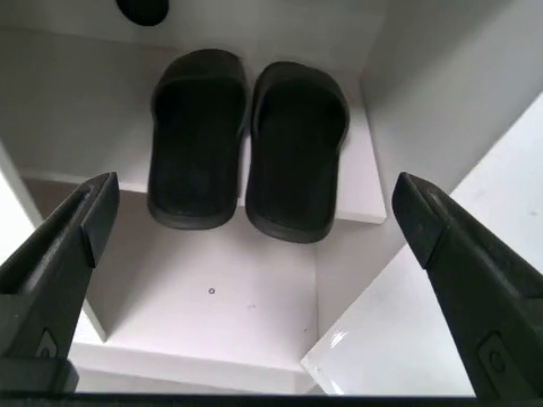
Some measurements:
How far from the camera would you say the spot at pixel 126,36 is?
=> Approx. 36.1 cm
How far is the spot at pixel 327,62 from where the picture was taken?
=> Approx. 38.9 cm
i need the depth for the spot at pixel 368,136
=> Approx. 33.9 cm
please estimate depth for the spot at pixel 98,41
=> Approx. 36.0 cm
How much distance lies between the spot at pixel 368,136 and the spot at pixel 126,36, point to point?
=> Approx. 25.9 cm
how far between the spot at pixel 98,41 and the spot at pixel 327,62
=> Approx. 23.6 cm
